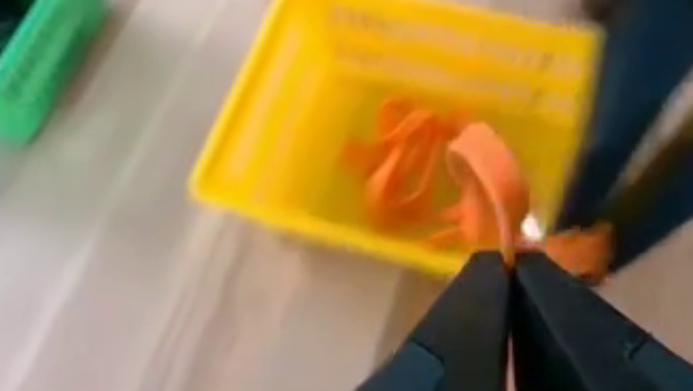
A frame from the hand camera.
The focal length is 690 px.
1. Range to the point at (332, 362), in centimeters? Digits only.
29
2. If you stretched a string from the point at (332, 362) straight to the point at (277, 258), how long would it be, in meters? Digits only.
0.05
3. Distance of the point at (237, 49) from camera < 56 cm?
yes
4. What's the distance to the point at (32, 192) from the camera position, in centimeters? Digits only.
34
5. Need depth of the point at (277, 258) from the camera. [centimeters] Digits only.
31
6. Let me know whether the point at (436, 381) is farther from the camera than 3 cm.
yes
